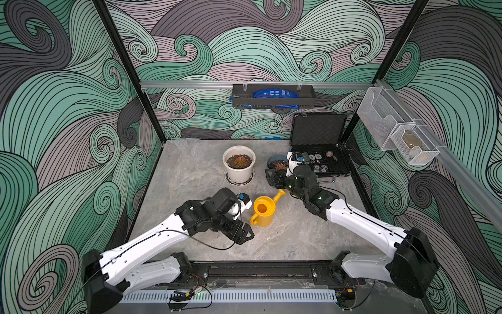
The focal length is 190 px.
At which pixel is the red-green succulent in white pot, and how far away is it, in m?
(237, 161), 0.979 m
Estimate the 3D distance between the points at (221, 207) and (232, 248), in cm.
36.6
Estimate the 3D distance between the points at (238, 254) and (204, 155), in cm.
59.0
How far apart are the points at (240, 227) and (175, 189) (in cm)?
54.0
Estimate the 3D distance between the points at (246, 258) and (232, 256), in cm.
6.0
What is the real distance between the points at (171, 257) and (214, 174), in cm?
49.8
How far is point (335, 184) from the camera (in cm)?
102.1
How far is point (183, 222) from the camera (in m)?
0.48
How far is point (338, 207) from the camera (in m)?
0.55
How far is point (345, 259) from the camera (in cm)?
64.5
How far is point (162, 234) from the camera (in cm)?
45.4
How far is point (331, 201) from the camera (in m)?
0.57
